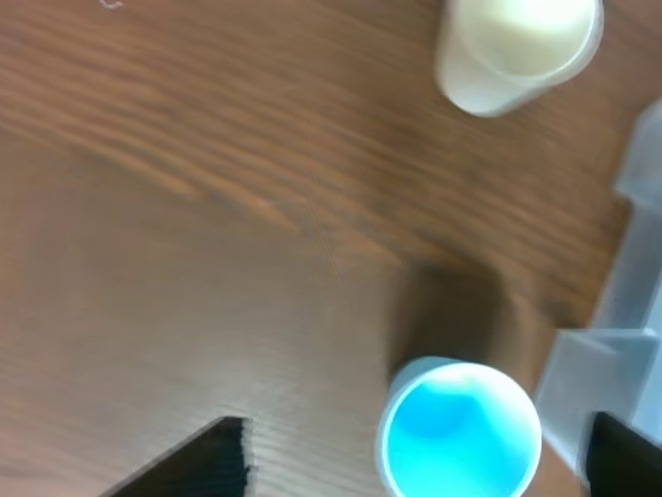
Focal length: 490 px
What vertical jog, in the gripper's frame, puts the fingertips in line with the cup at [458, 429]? It's 15.6 cm down.
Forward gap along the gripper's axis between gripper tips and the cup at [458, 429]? The cup at [458, 429]: 16.1 cm.
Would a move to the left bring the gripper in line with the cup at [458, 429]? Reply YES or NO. NO
